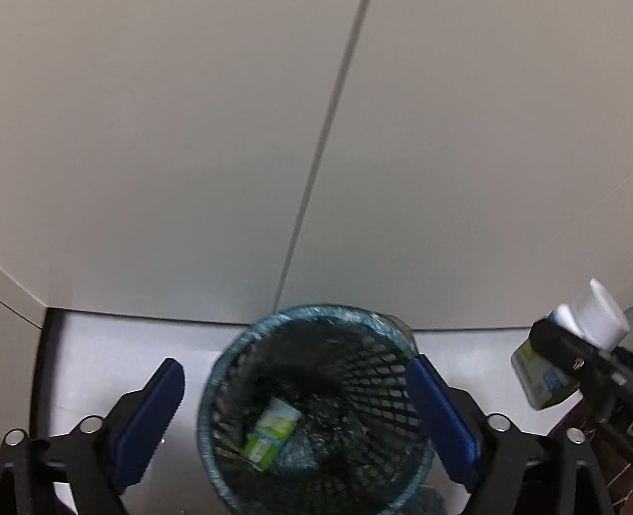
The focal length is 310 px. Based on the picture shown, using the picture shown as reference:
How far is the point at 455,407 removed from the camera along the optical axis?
80 mm

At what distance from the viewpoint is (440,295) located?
403mm

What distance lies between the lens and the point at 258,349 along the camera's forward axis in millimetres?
348

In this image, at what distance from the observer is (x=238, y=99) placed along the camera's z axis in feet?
0.505

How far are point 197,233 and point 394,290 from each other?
247 mm

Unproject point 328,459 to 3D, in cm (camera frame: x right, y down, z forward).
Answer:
(2.7, 35.8, 46.5)

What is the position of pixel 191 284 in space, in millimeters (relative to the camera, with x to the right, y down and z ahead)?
(-149, 31, 347)

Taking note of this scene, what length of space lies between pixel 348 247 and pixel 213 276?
154 millimetres

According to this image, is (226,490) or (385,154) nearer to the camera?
(385,154)

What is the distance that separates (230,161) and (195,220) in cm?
7.5

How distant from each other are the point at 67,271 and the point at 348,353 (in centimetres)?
40.3

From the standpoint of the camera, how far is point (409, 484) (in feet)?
0.893

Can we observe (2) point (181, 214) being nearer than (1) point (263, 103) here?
No

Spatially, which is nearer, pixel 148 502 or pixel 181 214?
pixel 181 214

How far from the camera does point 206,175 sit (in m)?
0.203

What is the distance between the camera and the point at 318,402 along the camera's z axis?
0.512 m

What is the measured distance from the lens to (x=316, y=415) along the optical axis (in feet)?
1.645

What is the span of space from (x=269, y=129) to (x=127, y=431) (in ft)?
0.559

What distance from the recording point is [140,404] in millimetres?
76

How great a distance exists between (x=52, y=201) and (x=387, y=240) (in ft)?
1.030

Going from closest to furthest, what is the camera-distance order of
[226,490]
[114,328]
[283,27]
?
1. [283,27]
2. [226,490]
3. [114,328]

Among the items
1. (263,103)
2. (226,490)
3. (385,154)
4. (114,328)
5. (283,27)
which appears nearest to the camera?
(283,27)

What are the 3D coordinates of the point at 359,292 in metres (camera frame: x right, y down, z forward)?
(0.054, 0.043, 0.382)
